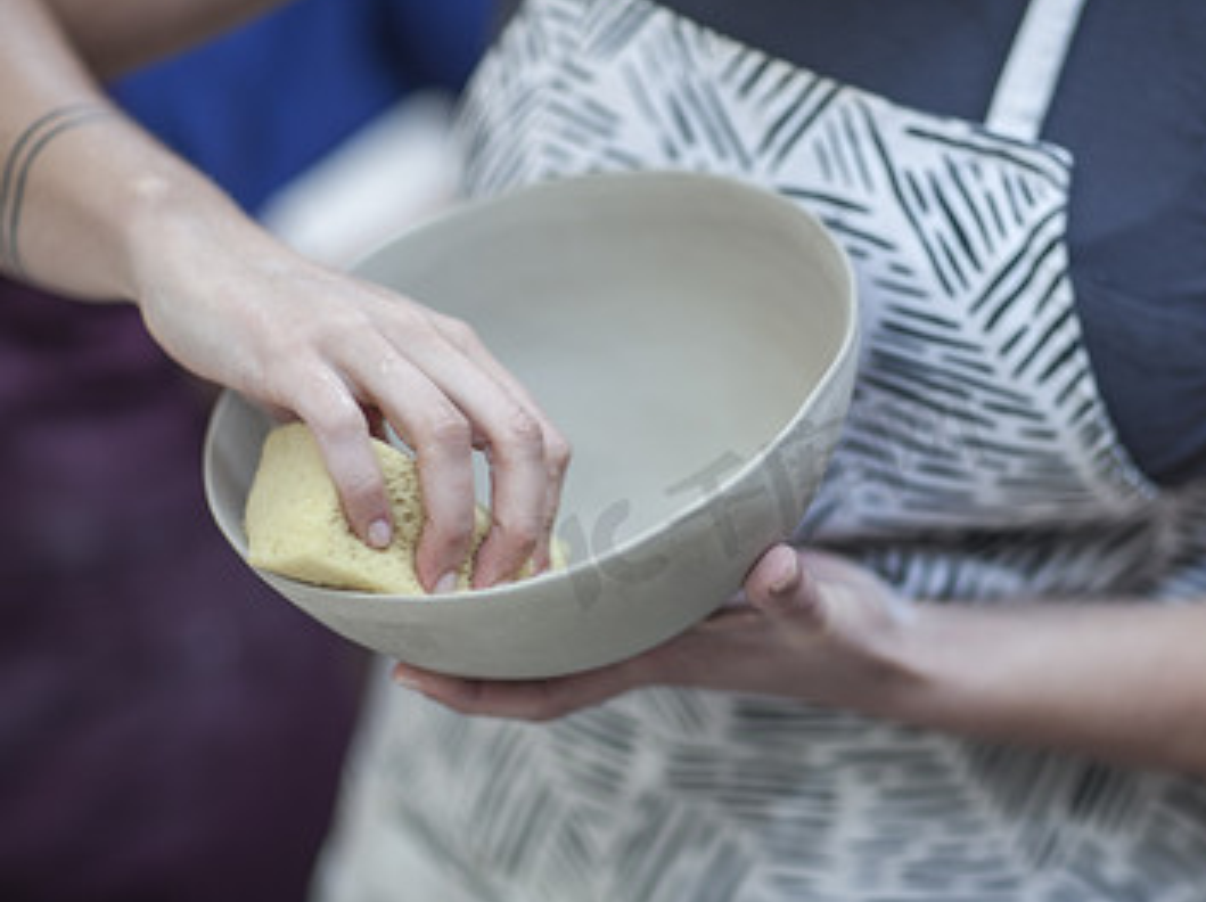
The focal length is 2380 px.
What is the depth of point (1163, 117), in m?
0.822
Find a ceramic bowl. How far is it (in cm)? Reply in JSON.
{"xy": [637, 401], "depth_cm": 93.5}
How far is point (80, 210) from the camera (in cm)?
82.3
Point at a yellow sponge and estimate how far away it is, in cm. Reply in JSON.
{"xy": [322, 524], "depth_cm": 75.1}
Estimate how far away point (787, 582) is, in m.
0.769
